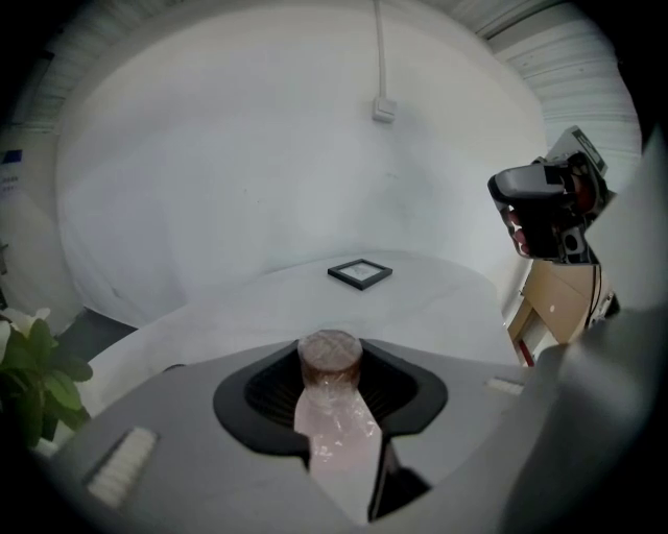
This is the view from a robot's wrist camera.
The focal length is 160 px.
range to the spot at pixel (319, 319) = 10in
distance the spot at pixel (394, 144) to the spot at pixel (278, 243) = 25in
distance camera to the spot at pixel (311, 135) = 19in
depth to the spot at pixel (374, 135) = 20in
